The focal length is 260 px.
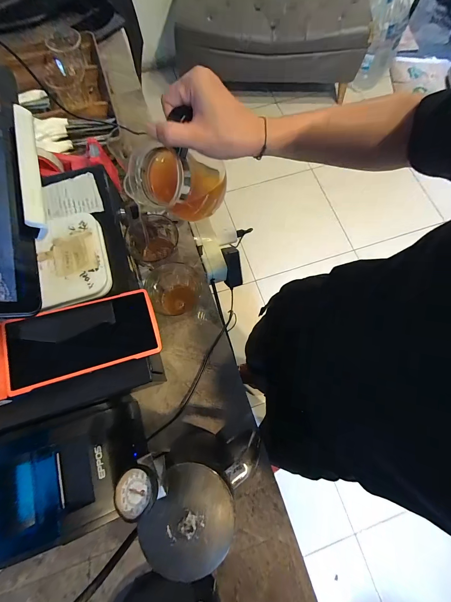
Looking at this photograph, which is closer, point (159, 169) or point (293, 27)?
point (159, 169)

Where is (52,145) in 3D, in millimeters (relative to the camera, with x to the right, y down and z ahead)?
(-319, -287, 477)

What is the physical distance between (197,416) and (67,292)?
24.5 cm

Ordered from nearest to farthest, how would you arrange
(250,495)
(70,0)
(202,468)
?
1. (202,468)
2. (250,495)
3. (70,0)

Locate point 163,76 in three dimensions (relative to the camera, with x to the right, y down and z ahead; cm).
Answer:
(-41.8, -152.4, 174.9)

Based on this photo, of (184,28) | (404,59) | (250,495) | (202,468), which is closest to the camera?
(202,468)

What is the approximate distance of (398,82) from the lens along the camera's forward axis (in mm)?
1804

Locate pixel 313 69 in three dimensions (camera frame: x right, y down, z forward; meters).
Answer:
(0.530, -1.388, 1.545)

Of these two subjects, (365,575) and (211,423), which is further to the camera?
(365,575)

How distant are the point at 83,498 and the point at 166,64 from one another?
2.25 meters

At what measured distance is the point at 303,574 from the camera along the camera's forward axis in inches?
12.96

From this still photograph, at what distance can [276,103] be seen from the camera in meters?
1.71

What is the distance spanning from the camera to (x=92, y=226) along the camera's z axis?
339mm

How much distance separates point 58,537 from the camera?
27.0 cm

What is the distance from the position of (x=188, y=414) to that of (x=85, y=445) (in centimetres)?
13.6

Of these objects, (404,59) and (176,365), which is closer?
(176,365)

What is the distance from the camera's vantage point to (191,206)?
0.35 m

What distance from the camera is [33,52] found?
56.0 cm

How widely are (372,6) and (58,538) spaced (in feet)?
8.02

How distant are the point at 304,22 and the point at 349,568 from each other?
2.54m

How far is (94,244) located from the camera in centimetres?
33.1

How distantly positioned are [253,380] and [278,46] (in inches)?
70.43

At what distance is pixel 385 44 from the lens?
151.4cm
